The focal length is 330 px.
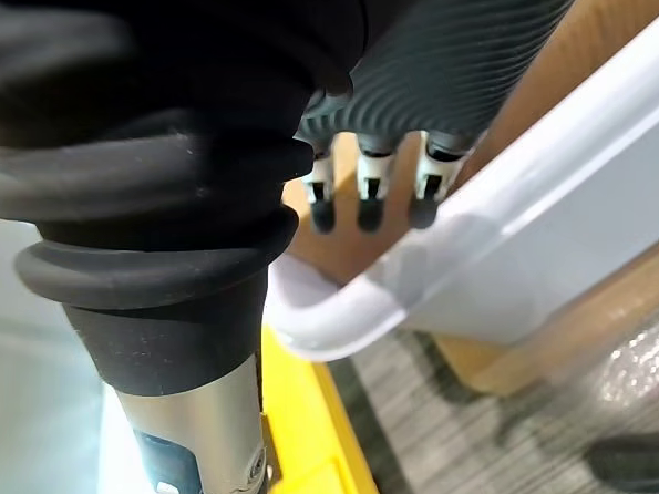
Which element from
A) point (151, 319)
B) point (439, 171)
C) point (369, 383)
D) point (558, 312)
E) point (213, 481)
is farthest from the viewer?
point (369, 383)

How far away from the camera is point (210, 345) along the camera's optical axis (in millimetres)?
71

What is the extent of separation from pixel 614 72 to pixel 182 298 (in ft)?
0.60

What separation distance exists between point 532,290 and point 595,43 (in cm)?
19.4

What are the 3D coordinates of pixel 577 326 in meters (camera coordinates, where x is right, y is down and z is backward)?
(0.332, 0.106, -0.443)

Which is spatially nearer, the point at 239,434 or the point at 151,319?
the point at 151,319

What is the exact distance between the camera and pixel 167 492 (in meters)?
0.08

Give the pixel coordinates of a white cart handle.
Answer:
(425, 285)

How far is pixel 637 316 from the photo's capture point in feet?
1.47

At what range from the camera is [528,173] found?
161 millimetres

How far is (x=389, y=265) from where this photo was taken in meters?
0.18

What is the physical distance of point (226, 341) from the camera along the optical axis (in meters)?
0.07

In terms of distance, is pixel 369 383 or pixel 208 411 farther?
pixel 369 383

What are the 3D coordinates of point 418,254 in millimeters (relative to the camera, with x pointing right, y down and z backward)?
(48, 4, -180)

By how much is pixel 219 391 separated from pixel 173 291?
1.36 inches

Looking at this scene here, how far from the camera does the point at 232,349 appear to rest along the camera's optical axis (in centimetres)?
7.6

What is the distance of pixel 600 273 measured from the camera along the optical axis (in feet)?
1.15

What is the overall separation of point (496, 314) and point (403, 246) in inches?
8.02
